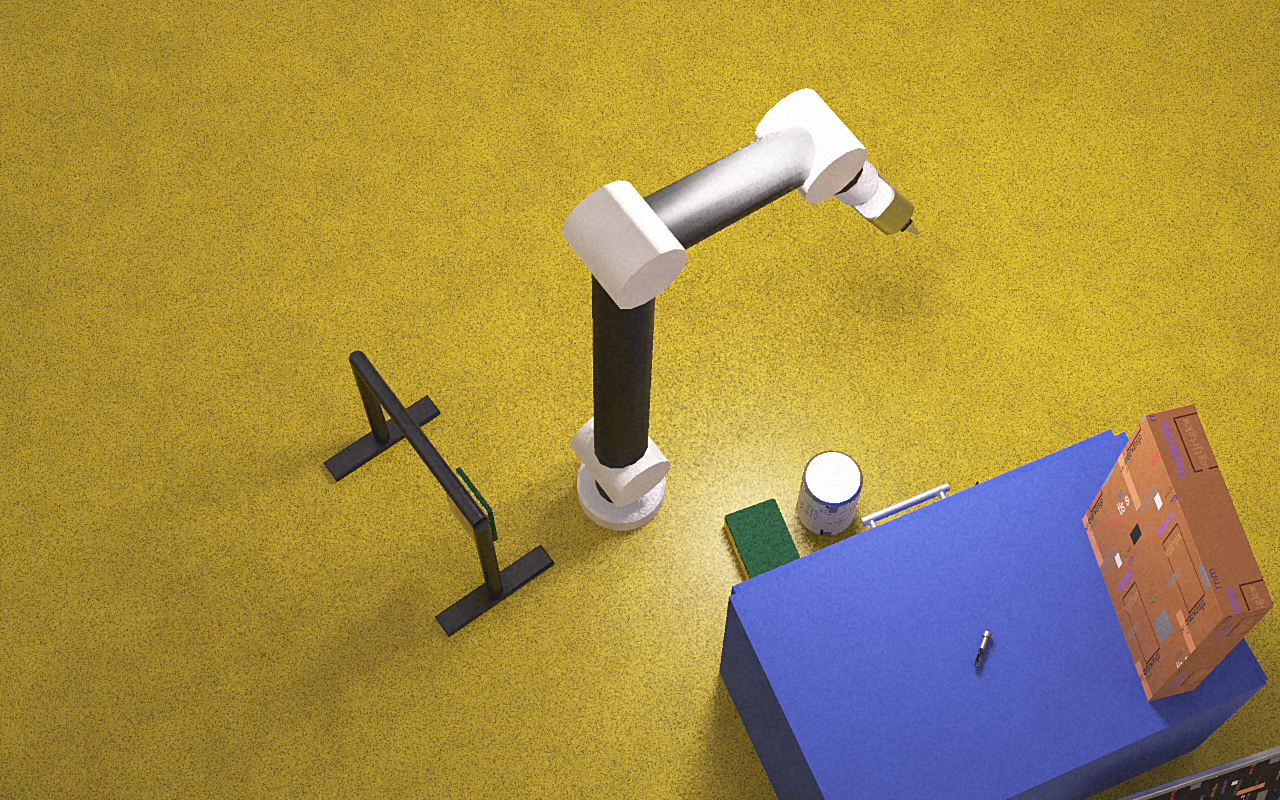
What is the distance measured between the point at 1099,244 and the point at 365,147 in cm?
101.0

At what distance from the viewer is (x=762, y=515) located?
243.6 cm

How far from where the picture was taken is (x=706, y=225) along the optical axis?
1.946 metres

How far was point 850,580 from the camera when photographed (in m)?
2.123

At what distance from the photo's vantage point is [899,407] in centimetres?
253.0

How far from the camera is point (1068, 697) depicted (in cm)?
207.0

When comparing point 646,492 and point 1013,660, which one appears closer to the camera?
point 1013,660

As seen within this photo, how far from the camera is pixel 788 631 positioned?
82.67 inches

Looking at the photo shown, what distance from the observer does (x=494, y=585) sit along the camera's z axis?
2375mm

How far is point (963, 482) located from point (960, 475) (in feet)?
0.033

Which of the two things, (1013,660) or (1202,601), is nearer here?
(1202,601)

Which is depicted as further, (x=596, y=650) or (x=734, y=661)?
(x=596, y=650)

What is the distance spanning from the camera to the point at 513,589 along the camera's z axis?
2.418m

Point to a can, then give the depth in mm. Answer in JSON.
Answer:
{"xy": [829, 492], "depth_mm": 2364}

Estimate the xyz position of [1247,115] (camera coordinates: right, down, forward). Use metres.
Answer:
(0.845, -0.396, 2.709)

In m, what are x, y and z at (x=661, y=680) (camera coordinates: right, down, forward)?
(0.026, 0.343, 2.382)

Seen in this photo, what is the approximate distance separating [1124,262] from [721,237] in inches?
21.34

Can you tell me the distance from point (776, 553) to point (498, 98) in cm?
77.6
